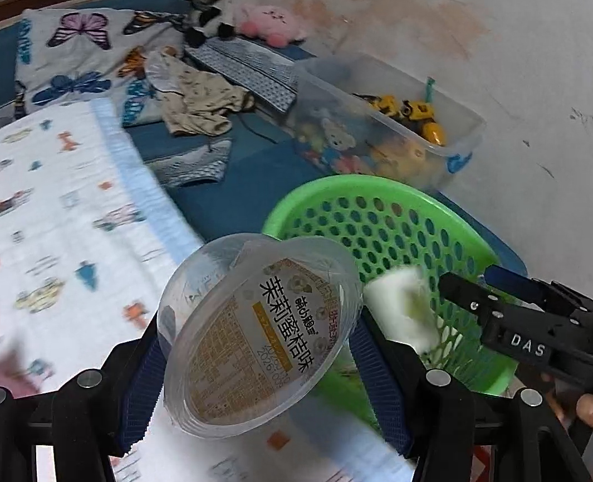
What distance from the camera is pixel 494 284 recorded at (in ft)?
0.870

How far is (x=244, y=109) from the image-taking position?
1.010 m

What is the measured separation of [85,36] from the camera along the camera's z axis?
77.0 cm

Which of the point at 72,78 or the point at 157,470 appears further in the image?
the point at 72,78

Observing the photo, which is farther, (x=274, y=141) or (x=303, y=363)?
(x=274, y=141)

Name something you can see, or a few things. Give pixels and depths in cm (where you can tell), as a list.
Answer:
- green basket [373,213]: 40.2 cm
- clear tub [256,337]
- printed quilt [39,202]: 27.7 cm
- white cup [397,302]

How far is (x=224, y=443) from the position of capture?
18.5 centimetres

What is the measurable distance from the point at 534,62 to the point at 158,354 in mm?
899

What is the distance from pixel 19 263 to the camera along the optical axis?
0.229 metres

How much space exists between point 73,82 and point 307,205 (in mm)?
933

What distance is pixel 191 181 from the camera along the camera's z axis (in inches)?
30.18

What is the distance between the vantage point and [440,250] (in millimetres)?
392

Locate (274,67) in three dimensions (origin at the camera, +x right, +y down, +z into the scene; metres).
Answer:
(-0.057, -0.511, 0.923)

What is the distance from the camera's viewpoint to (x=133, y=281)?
247 millimetres

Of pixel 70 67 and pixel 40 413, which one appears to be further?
pixel 70 67

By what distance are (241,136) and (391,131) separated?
1.493 feet

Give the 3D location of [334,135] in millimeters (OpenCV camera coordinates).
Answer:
(93, -247, 782)
